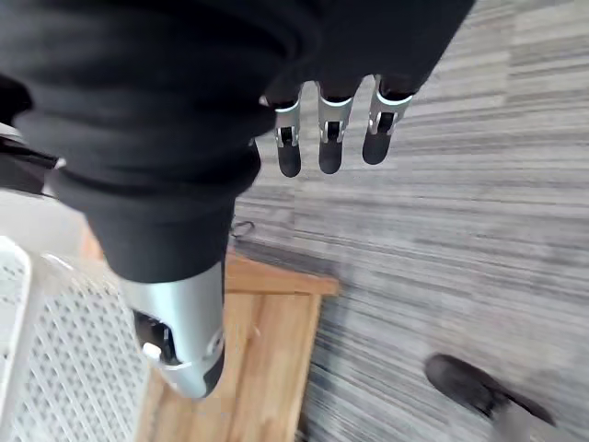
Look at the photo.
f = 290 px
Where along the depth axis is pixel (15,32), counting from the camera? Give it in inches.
1.5in
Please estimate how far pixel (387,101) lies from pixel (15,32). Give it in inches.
5.2in
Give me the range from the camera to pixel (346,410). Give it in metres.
0.653m
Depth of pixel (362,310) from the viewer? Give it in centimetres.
66.1cm
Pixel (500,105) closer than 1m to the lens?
yep
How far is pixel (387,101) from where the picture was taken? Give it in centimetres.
13.4cm
